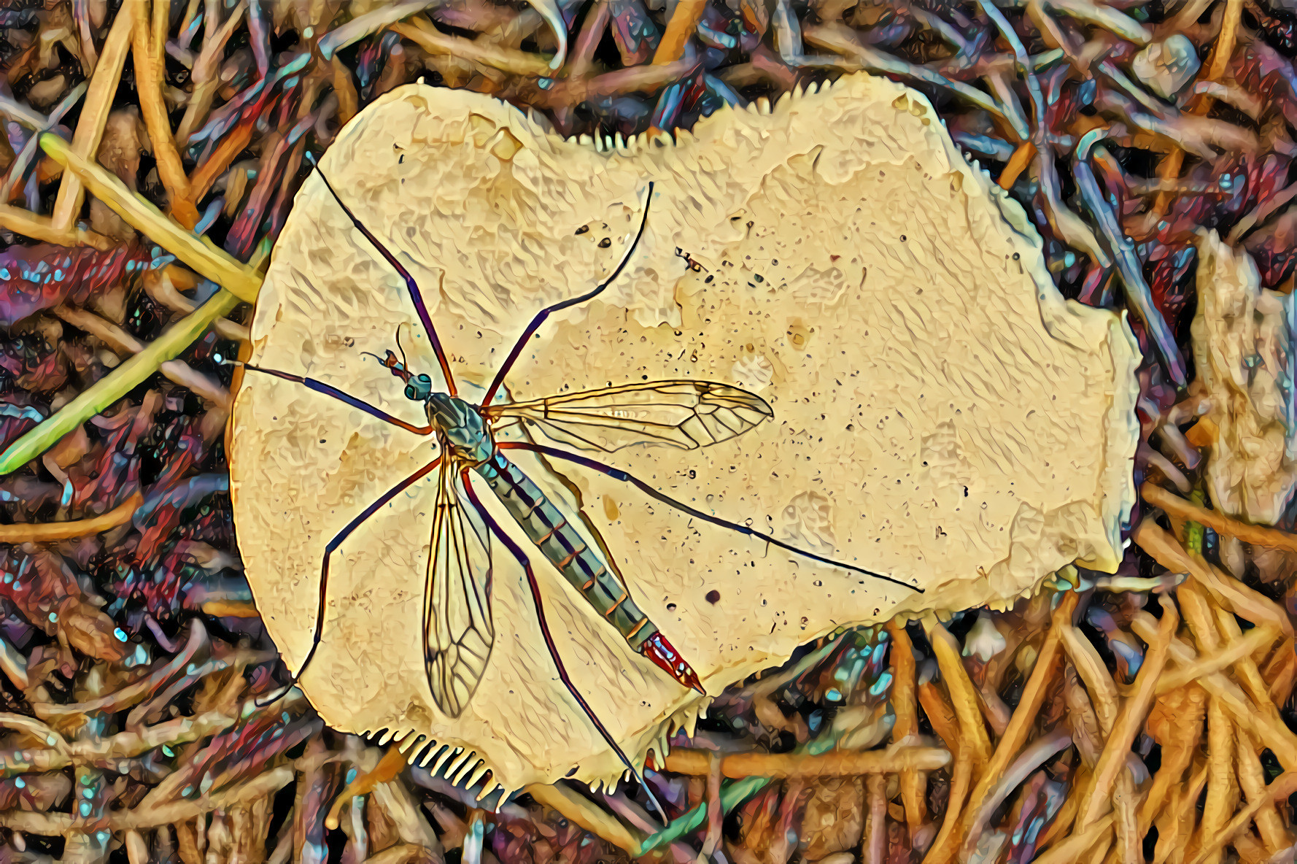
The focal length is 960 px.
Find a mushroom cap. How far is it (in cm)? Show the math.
Position in the image: (773, 308)
Opposite edges: (235, 457), (1130, 340)
Size in the image = √((1130 - 235)² + (457 - 340)²) = 903 px
Real size ≈ 5.2 cm
Depth = focal length · real size / size in the image = 960 · 5.2 / 903 = 5.5 cm
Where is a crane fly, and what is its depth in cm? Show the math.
Position in the image: (527, 503)
Opposite edges: (293, 680), (688, 379)
Size in the image = √((688 - 293)² + (680 - 379)²) = 497 px
Real size ≈ 2.8 cm
Depth = focal length · real size / size in the image = 960 · 2.8 / 497 = 5.4 cm
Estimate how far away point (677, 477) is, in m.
0.055
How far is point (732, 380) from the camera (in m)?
0.054
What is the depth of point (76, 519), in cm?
5.9
